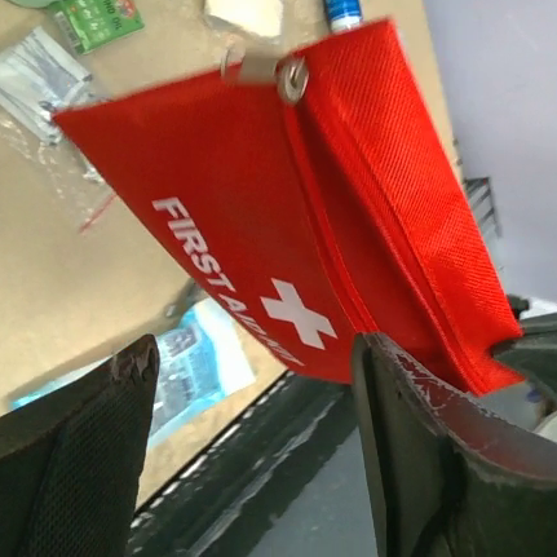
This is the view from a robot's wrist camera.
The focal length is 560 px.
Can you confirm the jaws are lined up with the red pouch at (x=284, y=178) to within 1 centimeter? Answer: No
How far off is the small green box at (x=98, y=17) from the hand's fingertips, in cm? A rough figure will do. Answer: Approximately 32 centimeters
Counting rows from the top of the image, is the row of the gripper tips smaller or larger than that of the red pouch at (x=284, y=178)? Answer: Larger
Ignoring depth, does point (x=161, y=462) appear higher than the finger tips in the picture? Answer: No
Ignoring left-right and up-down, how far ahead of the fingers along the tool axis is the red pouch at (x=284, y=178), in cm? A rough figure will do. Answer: Approximately 4 centimeters
